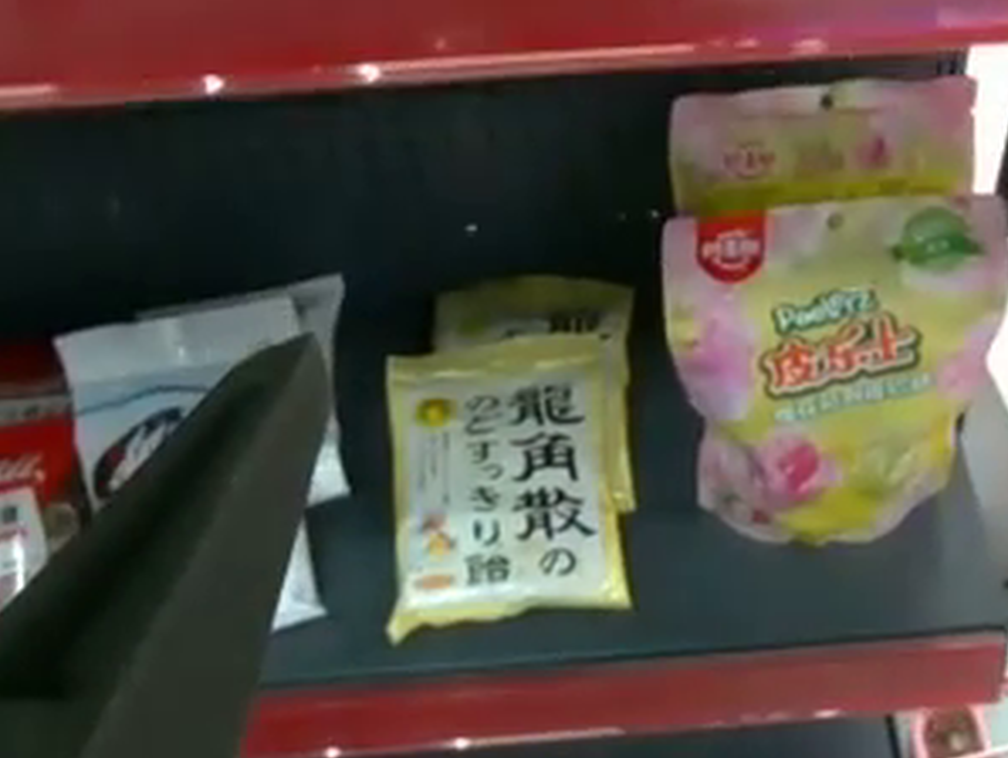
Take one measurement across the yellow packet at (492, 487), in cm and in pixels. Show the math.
Physical size ≈ 12.2 cm
Opposite edges: (398, 493), (608, 480)
Size in pixels = √((608 − 398)² + (493 − 480)²) = 210 px
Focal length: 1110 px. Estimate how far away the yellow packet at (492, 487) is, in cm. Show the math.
Depth = focal length × physical size ÷ size in pixels = 1110 × 12.2 ÷ 210 = 64.5 cm
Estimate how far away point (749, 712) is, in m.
0.616
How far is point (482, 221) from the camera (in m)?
0.739
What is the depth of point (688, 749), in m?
0.998
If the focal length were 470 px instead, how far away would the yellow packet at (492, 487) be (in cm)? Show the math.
Depth = focal length × physical size ÷ size in pixels = 470 × 12.2 ÷ 210 = 27.3 cm
